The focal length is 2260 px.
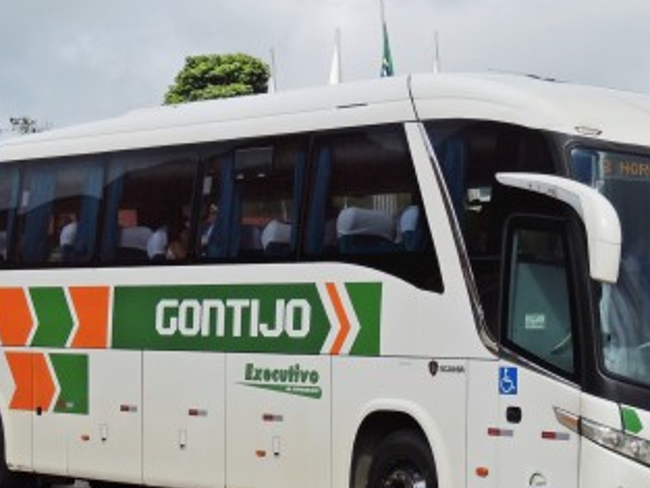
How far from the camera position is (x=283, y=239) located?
17.9m

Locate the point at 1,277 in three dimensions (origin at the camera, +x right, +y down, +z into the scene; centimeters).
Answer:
(-313, 32, 2190)

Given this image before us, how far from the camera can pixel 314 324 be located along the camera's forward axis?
17532 millimetres

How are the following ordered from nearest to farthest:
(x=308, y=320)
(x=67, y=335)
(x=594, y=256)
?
(x=594, y=256), (x=308, y=320), (x=67, y=335)

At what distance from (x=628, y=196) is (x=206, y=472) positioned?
5.13 meters

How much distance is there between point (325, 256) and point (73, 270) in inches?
161

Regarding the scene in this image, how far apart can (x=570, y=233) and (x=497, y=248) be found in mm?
679

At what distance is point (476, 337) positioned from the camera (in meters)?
15.9

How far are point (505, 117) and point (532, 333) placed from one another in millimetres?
1540

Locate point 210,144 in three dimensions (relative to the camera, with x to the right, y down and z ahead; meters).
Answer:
(-0.96, -0.83, 18.97)

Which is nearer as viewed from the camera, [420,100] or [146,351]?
[420,100]

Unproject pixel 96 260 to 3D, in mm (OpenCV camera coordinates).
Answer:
(-2058, 150, 20419)

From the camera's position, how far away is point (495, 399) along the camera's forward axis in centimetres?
1568

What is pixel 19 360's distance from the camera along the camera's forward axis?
21.7m

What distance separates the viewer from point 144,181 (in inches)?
781

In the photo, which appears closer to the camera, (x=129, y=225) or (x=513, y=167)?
(x=513, y=167)

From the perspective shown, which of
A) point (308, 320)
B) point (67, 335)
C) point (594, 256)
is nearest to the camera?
point (594, 256)

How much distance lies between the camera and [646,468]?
1480 cm

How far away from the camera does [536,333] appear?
607 inches

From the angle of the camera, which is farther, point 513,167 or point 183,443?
point 183,443

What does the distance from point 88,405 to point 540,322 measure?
20.9ft

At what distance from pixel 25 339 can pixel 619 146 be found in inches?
309

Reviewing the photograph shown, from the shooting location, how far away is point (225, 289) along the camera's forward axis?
18636 millimetres
